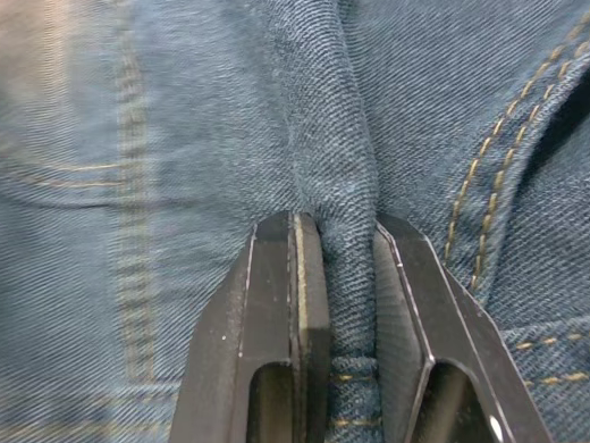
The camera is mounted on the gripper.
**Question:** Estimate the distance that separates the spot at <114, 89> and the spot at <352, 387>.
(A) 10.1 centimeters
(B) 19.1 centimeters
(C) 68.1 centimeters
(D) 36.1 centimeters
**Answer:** (A) 10.1 centimeters

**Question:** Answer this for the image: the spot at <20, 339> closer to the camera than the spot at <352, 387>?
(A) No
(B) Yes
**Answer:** (A) No

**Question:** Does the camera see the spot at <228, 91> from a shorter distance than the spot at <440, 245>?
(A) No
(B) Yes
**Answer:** (A) No

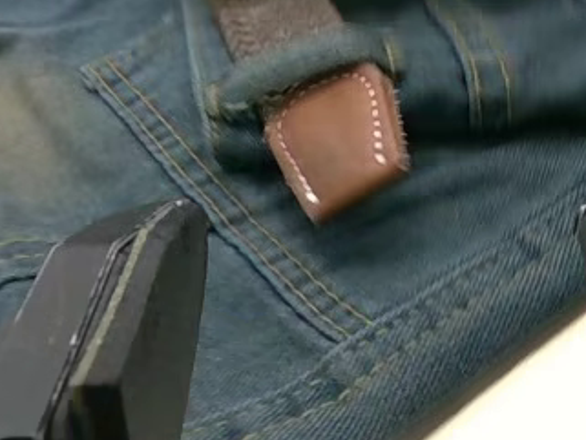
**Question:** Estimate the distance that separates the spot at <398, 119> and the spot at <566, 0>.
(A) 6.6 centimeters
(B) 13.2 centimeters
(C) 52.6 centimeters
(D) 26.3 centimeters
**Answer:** (A) 6.6 centimeters

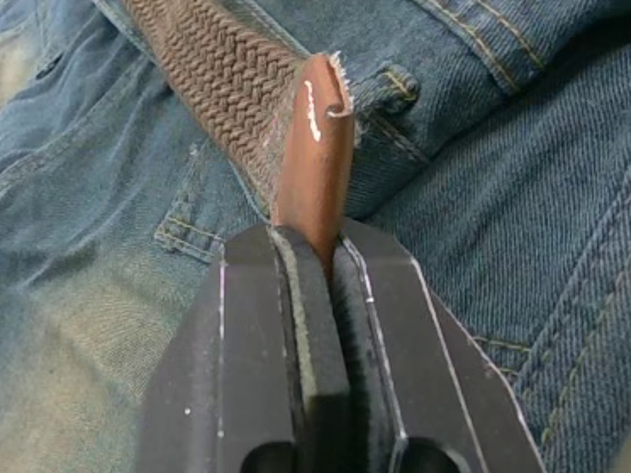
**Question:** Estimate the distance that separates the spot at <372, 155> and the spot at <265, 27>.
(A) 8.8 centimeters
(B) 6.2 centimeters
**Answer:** (A) 8.8 centimeters

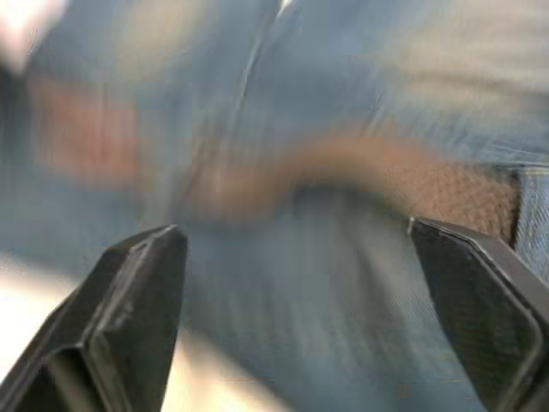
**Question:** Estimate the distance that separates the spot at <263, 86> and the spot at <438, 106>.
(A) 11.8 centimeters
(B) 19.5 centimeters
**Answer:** (A) 11.8 centimeters

